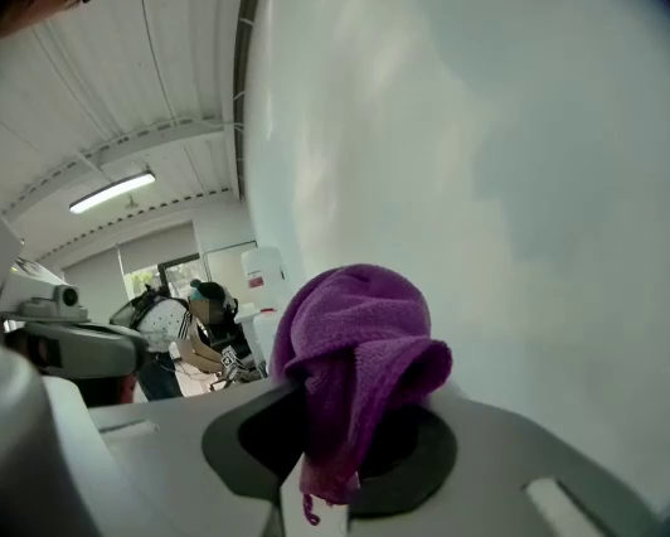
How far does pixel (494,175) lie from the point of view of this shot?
141 mm
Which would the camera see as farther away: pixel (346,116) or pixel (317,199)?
pixel (317,199)
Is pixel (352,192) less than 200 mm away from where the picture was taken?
no
